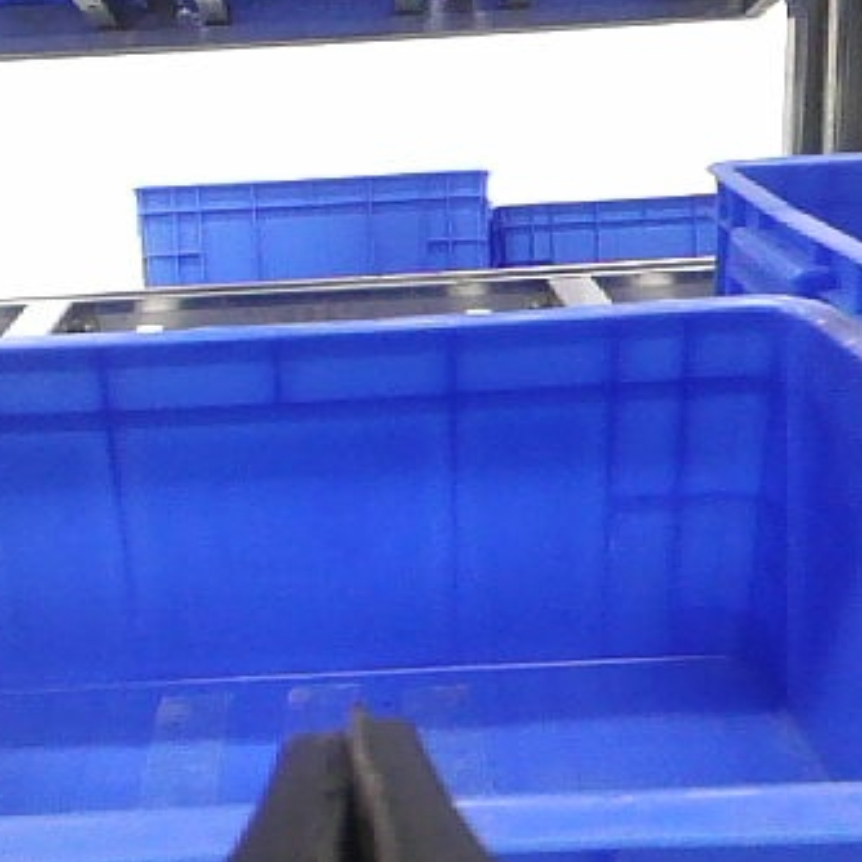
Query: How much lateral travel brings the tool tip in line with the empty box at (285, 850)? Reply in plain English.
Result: From here, 0.5 centimetres left.
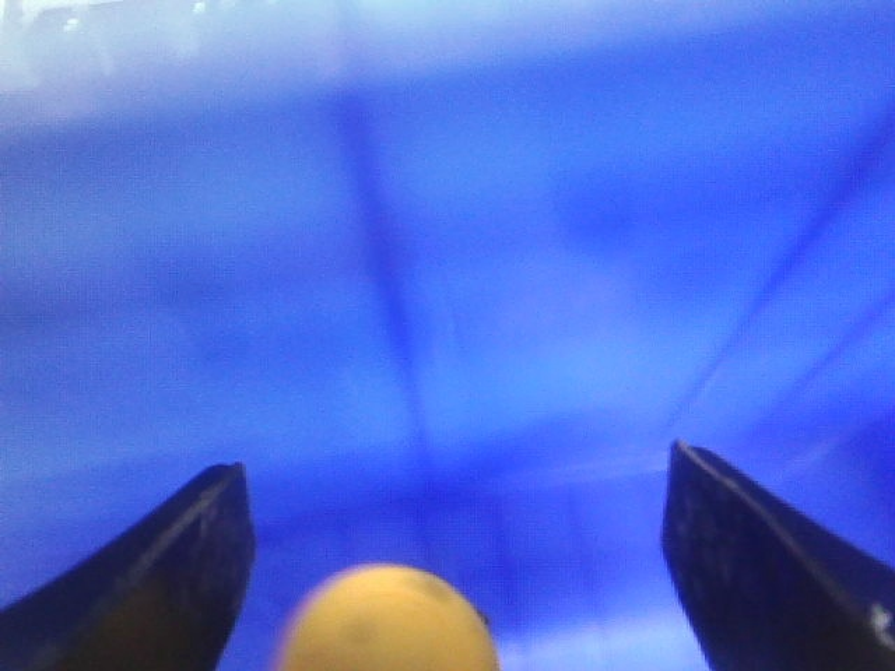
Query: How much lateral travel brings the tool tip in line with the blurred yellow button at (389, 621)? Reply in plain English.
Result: From here, 1.2 centimetres left.
